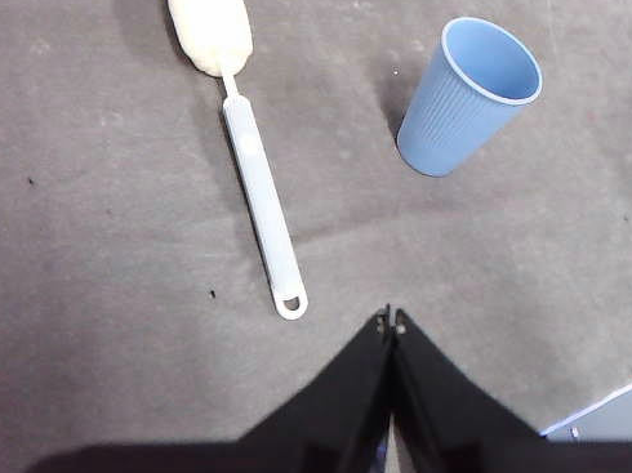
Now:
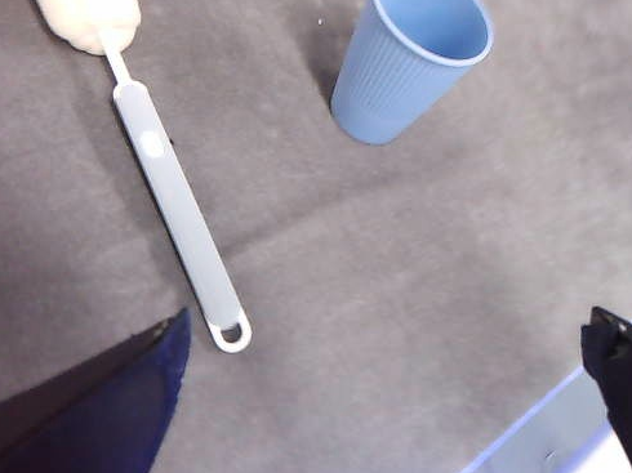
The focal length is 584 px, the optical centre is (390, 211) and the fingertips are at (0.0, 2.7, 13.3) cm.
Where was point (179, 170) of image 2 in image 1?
[267, 168]
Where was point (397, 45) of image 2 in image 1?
[458, 82]
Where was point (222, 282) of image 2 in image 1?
[289, 260]
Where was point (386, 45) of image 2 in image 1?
[449, 82]
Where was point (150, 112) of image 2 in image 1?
[250, 121]
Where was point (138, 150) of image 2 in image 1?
[236, 148]
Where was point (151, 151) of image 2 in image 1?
[247, 150]
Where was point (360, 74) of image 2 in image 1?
[424, 107]
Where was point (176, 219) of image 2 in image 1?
[258, 207]
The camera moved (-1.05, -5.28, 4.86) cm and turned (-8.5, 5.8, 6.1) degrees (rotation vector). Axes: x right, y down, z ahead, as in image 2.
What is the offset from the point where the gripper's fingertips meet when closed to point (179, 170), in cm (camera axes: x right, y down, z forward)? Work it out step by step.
In image 1: (267, 168)
Lens distortion: small
Without the rotation = (267, 168) rotated by (8.5, -5.8, -6.1) degrees = (192, 94)
Shift in y = 94 - 170 = -76 px
Pixels from centre = 94 - 211 = -117 px
Depth = (focal length × move down - pixels from centre × move ahead) / shift = (584 × (-5.28) - (-117) × 4.86) / (-76) = (-3083.52 - (-568.62)) / (-76) = -2514.9 / (-76) = 33.1 cm
Right of the camera = (x - centre x) × depth / focal length = (179 - 390) × 33.1 / 584 = -12.0 cm
Down from the camera = (y - centre y) × depth / focal length = (170 - 211) × 33.1 / 584 = -2.3 cm
Offset = (right, down, depth) - fingertips = (-12.0, -2.3, 33.1) - (0.0, 2.7, 13.3) = (-12.0, -5.0, 19.8) cm
Is that point where the fingertips would close? no
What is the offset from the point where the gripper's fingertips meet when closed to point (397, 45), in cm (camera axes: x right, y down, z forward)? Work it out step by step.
In image 1: (458, 82)
Lens distortion: small
Without the rotation = (458, 82) rotated by (8.5, -5.8, -6.1) degrees = (381, -15)
Shift in y = -15 - 45 = -60 px
Pixels from centre = -15 - 211 = -226 px
Depth = (focal length × move down - pixels from centre × move ahead) / shift = (584 × (-5.28) - (-226) × 4.86) / (-60) = (-3083.52 - (-1098.36)) / (-60) = -1985.16 / (-60) = 33.1 cm
Right of the camera = (x - centre x) × depth / focal length = (397 - 390) × 33.1 / 584 = 0.4 cm
Down from the camera = (y - centre y) × depth / focal length = (45 - 211) × 33.1 / 584 = -9.4 cm
Offset = (right, down, depth) - fingertips = (0.4, -9.4, 33.1) - (0.0, 2.7, 13.3) = (0.4, -12.1, 19.8) cm
Is that point where the fingertips would close? no
